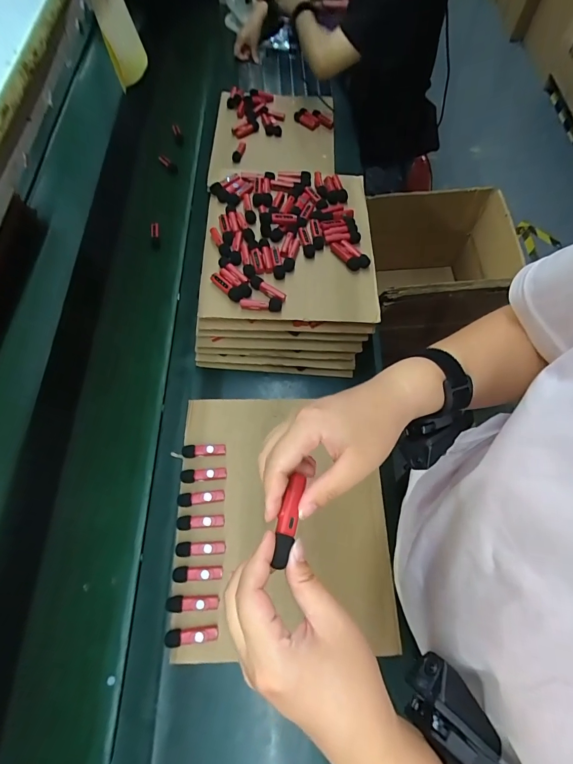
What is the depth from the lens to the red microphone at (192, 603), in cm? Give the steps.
Edge pixels: (165, 604), (218, 604)
Physical span parallel to the image plane ≈ 6.9 cm
Span in the image = 218 - 165 = 53 px
Focal length ≈ 370 px
Distance = focal length · physical span / span in the image = 370 · 6.9 / 53 = 48.2 cm
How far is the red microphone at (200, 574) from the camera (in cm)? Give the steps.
Edge pixels: (172, 574), (222, 574)
Physical span parallel to the image plane ≈ 6.7 cm
Span in the image = 222 - 172 = 50 px
Distance = focal length · physical span / span in the image = 370 · 6.7 / 50 = 49.6 cm
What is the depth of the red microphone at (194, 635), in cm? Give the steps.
Edge pixels: (164, 640), (218, 631)
Physical span parallel to the image plane ≈ 6.9 cm
Span in the image = √((218 - 164)² + (640 - 631)²) = 55 px
Distance = focal length · physical span / span in the image = 370 · 6.9 / 55 = 46.4 cm
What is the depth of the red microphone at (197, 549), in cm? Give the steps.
Edge pixels: (175, 549), (225, 548)
Physical span parallel to the image plane ≈ 6.9 cm
Span in the image = √((225 - 175)² + (549 - 548)²) = 50 px
Distance = focal length · physical span / span in the image = 370 · 6.9 / 50 = 51.1 cm
